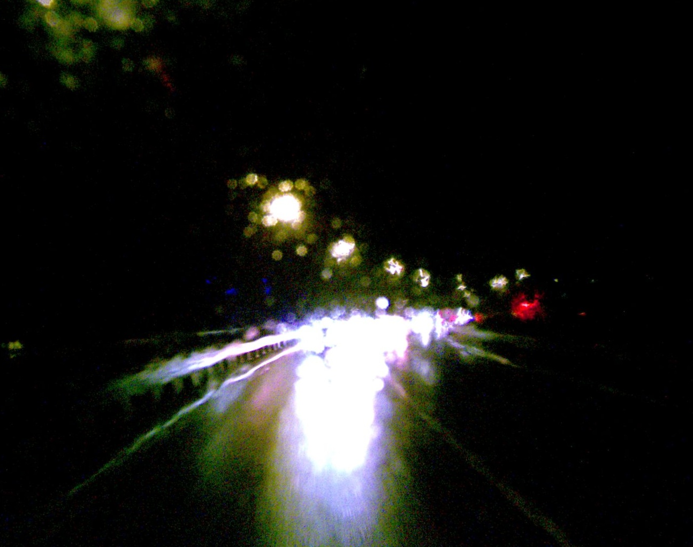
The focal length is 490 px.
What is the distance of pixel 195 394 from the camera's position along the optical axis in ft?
32.4

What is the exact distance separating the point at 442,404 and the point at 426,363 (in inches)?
294

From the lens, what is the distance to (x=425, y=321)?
7410cm

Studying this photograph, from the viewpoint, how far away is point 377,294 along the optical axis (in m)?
80.1

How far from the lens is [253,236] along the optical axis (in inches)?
1277

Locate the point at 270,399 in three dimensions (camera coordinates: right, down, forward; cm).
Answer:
(-154, 257, 971)

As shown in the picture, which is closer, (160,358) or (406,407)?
(406,407)

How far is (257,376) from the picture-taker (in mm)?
13449

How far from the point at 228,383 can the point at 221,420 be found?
4041 mm

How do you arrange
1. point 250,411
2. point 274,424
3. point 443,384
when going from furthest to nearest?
point 443,384 > point 250,411 > point 274,424

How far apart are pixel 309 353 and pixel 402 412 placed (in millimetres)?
13154

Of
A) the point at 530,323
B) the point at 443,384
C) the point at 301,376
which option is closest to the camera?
the point at 443,384

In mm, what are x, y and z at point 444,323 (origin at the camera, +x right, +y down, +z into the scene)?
(12384, 6335, 62830)

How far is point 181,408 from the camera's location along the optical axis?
8.37 metres

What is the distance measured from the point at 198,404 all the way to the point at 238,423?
5.79 feet

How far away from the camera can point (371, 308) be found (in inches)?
3004

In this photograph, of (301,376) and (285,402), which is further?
(301,376)

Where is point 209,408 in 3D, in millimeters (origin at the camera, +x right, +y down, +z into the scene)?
(-2540, 2504, 8704)

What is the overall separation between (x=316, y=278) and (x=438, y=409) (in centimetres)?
6993

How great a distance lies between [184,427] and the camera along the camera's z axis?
7.37 metres

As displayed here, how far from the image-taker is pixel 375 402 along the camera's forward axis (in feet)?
30.4

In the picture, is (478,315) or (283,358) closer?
(283,358)

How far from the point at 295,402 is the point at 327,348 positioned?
11.4m
